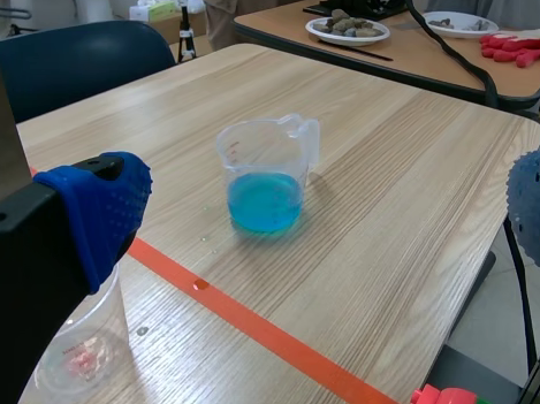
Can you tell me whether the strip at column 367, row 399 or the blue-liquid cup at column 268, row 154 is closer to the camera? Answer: strip
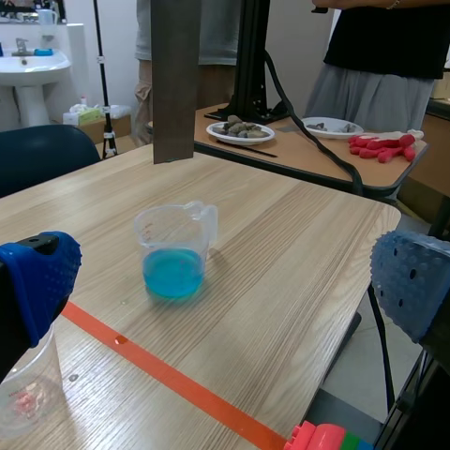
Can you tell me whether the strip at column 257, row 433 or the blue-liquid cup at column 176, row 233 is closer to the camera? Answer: strip
